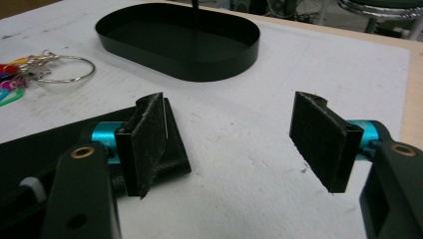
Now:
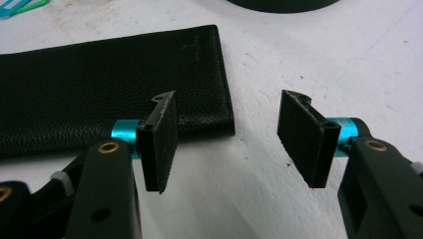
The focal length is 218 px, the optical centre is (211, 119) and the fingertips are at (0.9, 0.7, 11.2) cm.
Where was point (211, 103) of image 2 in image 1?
[171, 152]
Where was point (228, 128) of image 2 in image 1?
[186, 167]
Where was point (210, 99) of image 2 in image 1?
[169, 149]
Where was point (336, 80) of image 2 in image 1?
[254, 121]
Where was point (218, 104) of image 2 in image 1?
[177, 151]
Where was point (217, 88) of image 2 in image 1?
[174, 141]
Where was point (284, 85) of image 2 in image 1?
[221, 131]
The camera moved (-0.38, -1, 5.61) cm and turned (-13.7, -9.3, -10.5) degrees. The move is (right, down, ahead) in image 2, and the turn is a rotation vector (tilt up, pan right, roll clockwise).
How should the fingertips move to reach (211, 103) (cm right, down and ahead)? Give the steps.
Match in image 1: (171, 152)
Lens distortion: small
With the camera's turn undone = (171, 152) rotated by (13.7, 9.3, 10.5) degrees = (206, 95)
Shift in y = 95 - 103 = -8 px, too small to triangulate
Depth ≈ 11.7 cm
Right of the camera = (x - centre x) · depth / focal length = (211 - 211) · 11.7 / 218 = 0.0 cm
Down from the camera = (y - centre y) · depth / focal length = (103 - 119) · 11.7 / 218 = -0.9 cm
From the fingertips = (right, down, depth) - fingertips = (0.0, -0.9, 11.7) - (0.9, 0.7, 11.2) = (-0.9, -1.6, 0.5) cm
Would the fingertips close on that exact spot? maybe
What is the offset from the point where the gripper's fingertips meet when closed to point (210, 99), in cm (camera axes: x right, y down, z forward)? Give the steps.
Match in image 1: (169, 149)
Lens distortion: small
With the camera's turn undone = (169, 149) rotated by (13.7, 9.3, 10.5) degrees = (205, 92)
Shift in y = 92 - 99 = -7 px, too small to triangulate
Depth ≈ 11.8 cm
Right of the camera = (x - centre x) · depth / focal length = (210 - 211) · 11.8 / 218 = -0.1 cm
Down from the camera = (y - centre y) · depth / focal length = (99 - 119) · 11.8 / 218 = -1.1 cm
From the fingertips = (right, down, depth) - fingertips = (-0.1, -1.1, 11.8) - (0.9, 0.7, 11.2) = (-1.0, -1.8, 0.6) cm
Would the fingertips close on that exact spot? maybe
